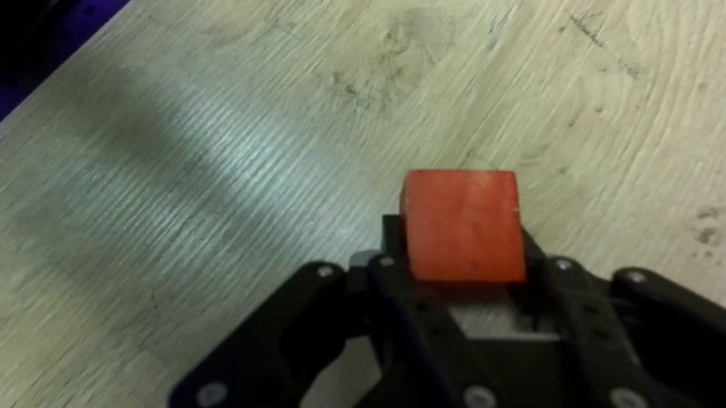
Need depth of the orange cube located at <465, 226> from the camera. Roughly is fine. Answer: 14 centimeters
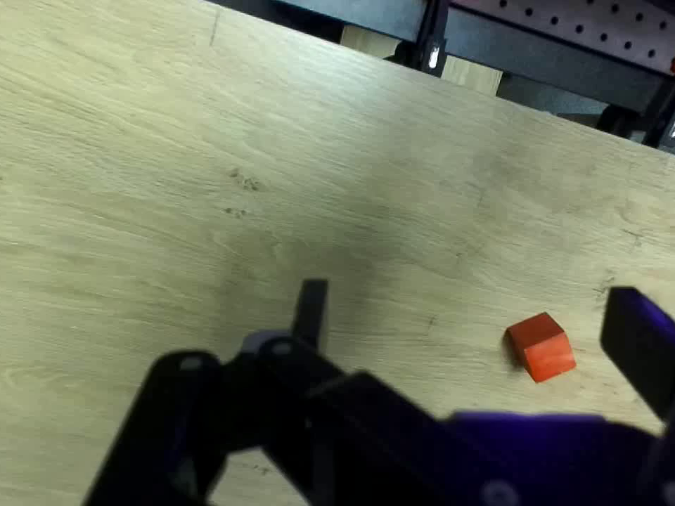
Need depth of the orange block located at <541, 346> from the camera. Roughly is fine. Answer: 45 centimeters
